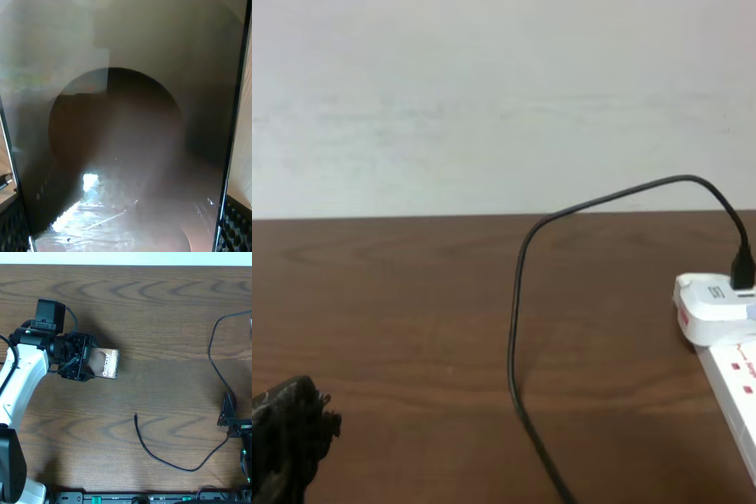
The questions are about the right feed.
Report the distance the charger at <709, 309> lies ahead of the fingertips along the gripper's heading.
21.3cm

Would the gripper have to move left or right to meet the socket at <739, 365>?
right

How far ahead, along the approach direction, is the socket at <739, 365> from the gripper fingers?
18.6cm

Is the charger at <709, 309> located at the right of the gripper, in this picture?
yes

